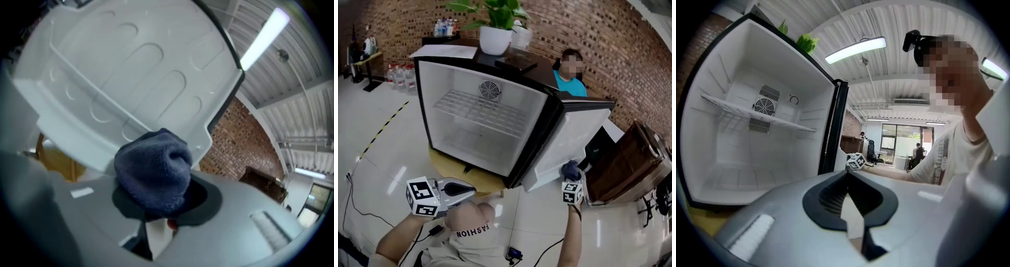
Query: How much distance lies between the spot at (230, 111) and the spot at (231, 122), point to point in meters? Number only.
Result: 0.26
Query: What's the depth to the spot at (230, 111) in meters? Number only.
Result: 1.50
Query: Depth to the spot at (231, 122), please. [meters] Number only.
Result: 1.48
